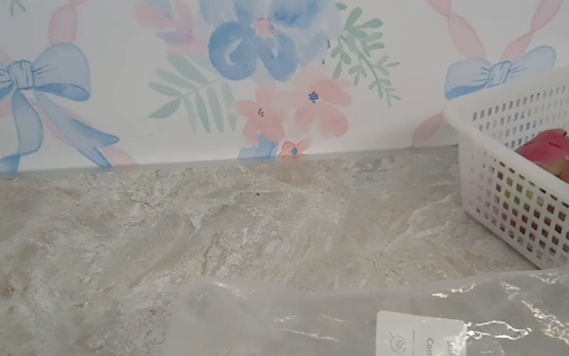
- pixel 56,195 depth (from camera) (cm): 49.9
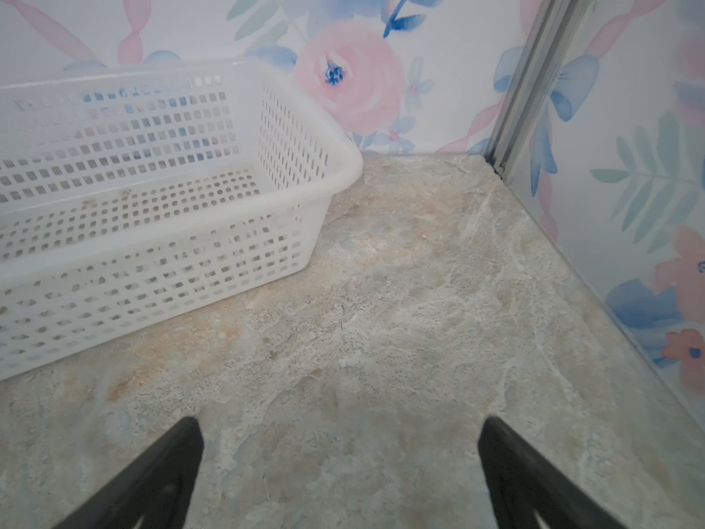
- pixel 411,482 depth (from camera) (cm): 17.6
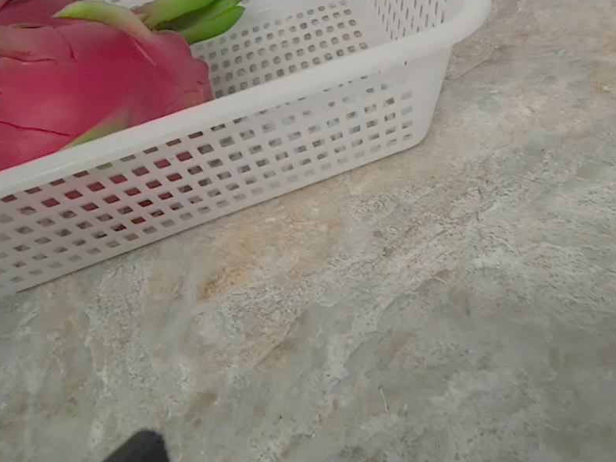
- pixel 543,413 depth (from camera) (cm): 24.1
